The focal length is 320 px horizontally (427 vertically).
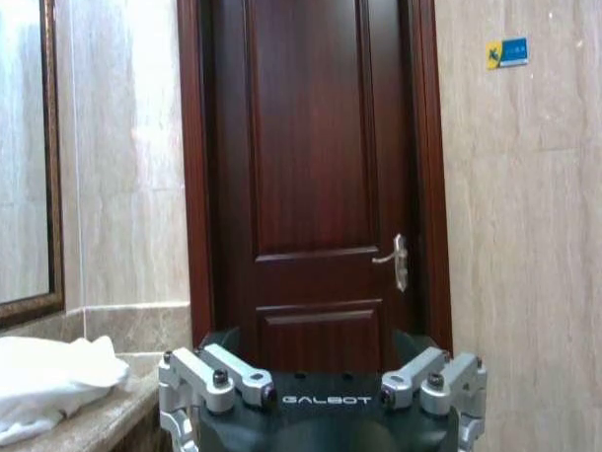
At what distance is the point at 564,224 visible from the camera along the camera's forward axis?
3.114 ft

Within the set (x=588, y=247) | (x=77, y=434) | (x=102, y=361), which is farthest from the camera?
(x=588, y=247)

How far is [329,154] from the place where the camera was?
3.575 feet

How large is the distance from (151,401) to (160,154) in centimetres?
56.3

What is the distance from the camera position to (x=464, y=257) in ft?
3.159

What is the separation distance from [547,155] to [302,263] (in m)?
0.786

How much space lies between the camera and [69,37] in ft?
3.420

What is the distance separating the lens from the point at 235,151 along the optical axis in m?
1.103

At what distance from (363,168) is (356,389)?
0.989 m

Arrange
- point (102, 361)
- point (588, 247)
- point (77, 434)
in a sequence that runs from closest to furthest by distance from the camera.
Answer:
point (77, 434) < point (102, 361) < point (588, 247)

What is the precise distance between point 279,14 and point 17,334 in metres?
1.026

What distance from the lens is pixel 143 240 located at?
101.9cm

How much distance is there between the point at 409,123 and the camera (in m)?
1.054

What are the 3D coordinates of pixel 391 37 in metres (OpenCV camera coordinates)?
(0.304, -0.472, 1.075)

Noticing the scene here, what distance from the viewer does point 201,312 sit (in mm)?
989

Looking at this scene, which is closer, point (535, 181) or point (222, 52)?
point (535, 181)

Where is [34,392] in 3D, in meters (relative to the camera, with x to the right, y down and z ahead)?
(-0.487, 0.228, 0.583)

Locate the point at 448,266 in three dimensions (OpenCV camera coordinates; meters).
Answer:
(0.437, 0.091, 0.944)

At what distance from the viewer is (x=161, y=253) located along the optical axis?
1015 millimetres

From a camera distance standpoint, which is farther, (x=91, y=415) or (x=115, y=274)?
(x=115, y=274)

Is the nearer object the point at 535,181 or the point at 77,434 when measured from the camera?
the point at 77,434

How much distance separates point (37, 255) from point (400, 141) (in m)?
1.196

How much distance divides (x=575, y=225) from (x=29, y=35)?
1.720 m
